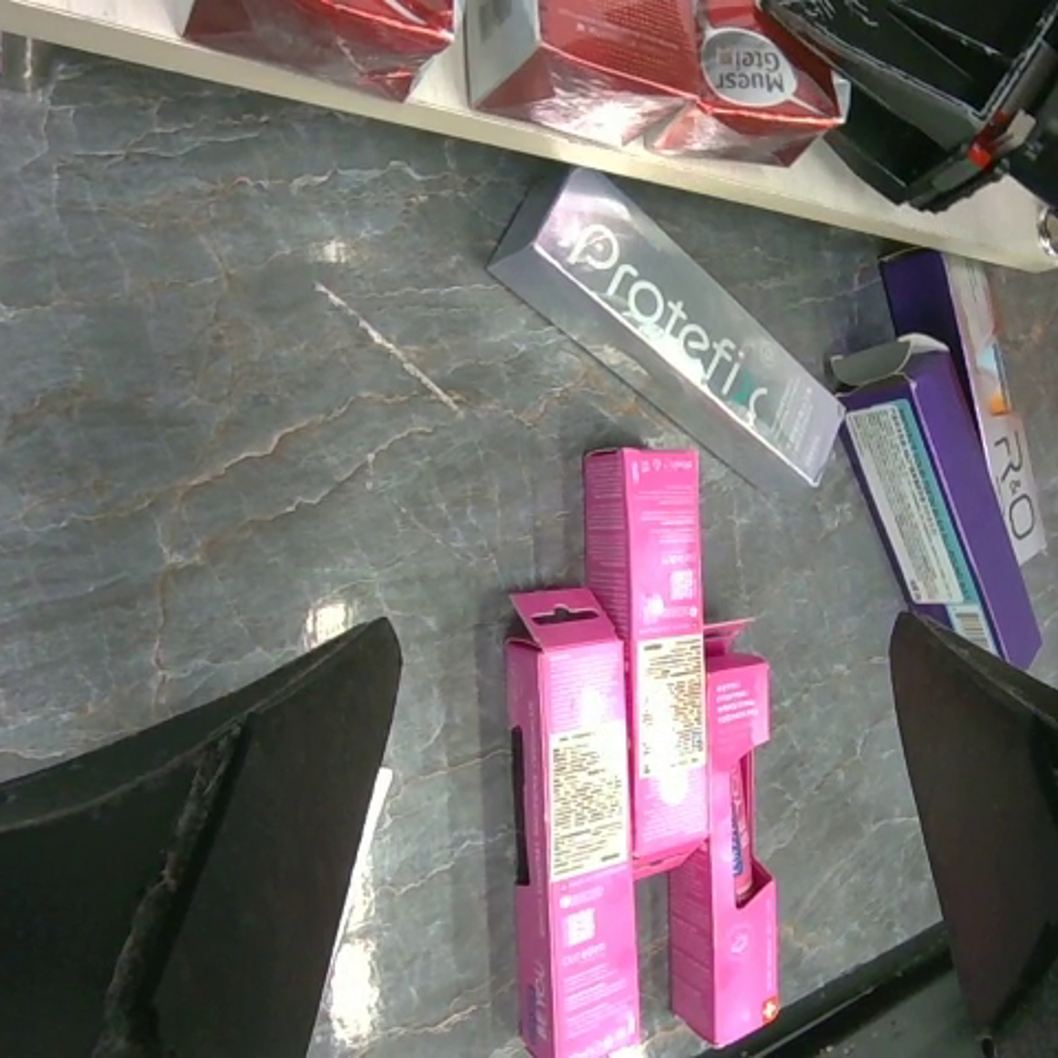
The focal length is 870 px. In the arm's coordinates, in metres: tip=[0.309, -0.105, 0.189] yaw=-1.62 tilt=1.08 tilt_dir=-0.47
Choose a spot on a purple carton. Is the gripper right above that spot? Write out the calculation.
Purple carton: at (911, 435)
Going straight down, the gripper lands at: (323, 613)
Offset right in the image ≈ 0.275 m
Offset up in the image ≈ 0.083 m
Image right, in the arm's axes = (cos(yaw), sin(yaw)) = (cos(-1.62), sin(-1.62)) = (-0.049, -0.999)
Image up, in the arm's axes = (-sin(yaw), cos(yaw)) = (0.999, -0.049)
Move = offset right × image right + offset up × image up = 0.275 × (-0.049, -0.999) + 0.083 × (0.999, -0.049) = (0.069, -0.279) m
New position = tip + move = (0.309, -0.105) + (0.069, -0.279) = (0.378, -0.384) m
Length of the move = √(0.069² + (-0.279)²) = 0.287 m
Lined up (within 0.02 m)? 0.287 ≥ 0.02, so no
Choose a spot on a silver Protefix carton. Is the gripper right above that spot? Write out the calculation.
Silver Protefix carton: at (578, 254)
Going straight down, the gripper lands at: (323, 613)
Offset right in the image ≈ 0.076 m
Offset up in the image ≈ 0.128 m
Image right, in the arm's axes = (cos(yaw), sin(yaw)) = (cos(-1.62), sin(-1.62)) = (-0.049, -0.999)
Image up, in the arm's axes = (-sin(yaw), cos(yaw)) = (0.999, -0.049)
Move = offset right × image right + offset up × image up = 0.076 × (-0.049, -0.999) + 0.128 × (0.999, -0.049) = (0.124, -0.082) m
New position = tip + move = (0.309, -0.105) + (0.124, -0.082) = (0.433, -0.187) m
Length of the move = √(0.124² + (-0.082)²) = 0.149 m
Lined up (within 0.02 m)? 0.149 ≥ 0.02, so no
